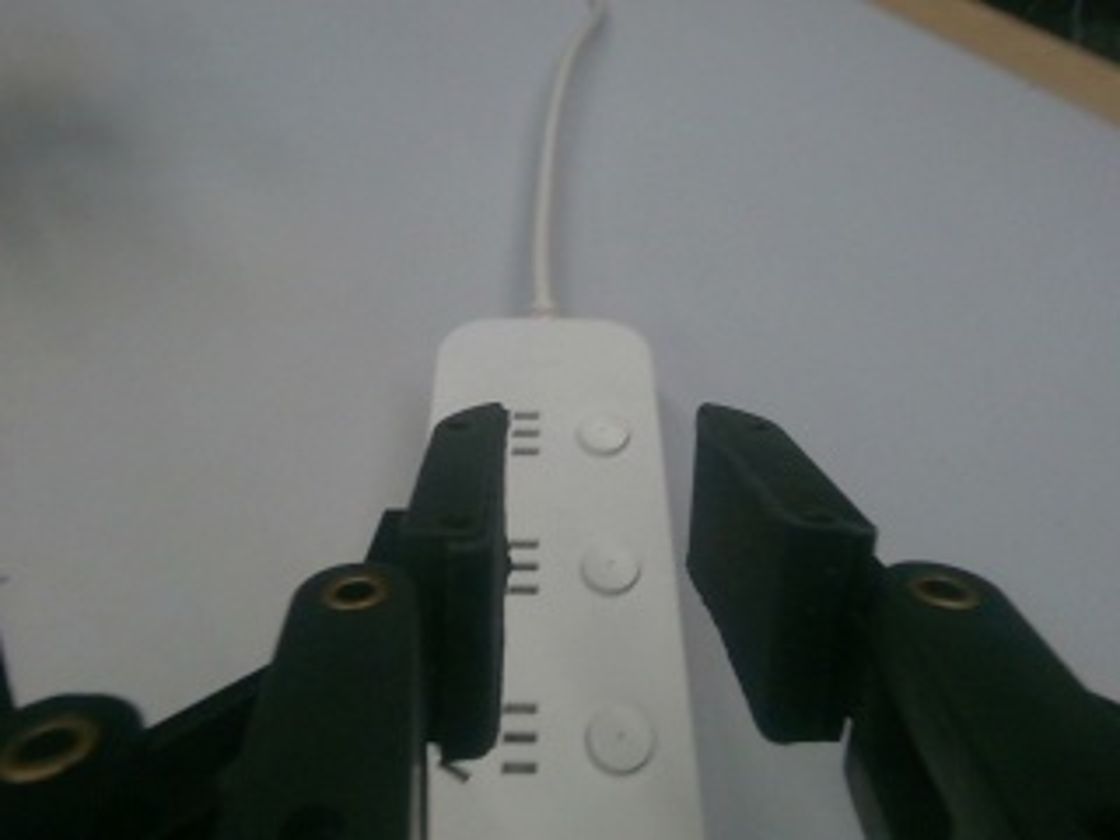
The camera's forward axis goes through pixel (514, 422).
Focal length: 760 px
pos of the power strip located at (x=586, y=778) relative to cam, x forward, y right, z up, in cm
(16.3, 1.5, -7.7)
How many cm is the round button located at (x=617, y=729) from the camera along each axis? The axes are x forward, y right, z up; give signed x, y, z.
(16.8, 2.3, -6.8)
